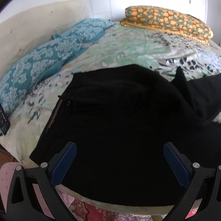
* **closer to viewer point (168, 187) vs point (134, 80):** point (168, 187)
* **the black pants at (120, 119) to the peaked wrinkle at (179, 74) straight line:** 19.8 cm
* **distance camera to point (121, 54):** 45.8 cm
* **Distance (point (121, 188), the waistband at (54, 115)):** 25.7 cm
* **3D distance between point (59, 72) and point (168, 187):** 58.2 cm
